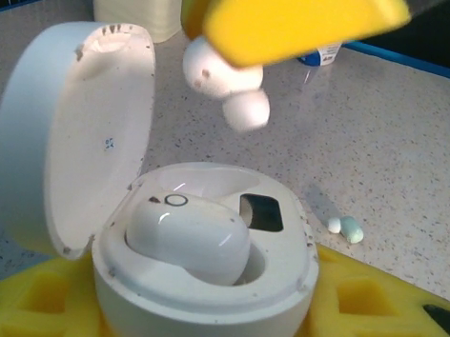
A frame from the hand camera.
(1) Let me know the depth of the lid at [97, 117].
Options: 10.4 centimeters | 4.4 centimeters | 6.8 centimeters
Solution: 6.8 centimeters
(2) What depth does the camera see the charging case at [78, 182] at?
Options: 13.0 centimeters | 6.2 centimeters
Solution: 6.2 centimeters
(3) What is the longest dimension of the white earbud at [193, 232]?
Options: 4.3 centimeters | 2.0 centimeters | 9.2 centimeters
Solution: 2.0 centimeters
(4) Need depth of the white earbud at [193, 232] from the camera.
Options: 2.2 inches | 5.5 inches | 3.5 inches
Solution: 2.2 inches
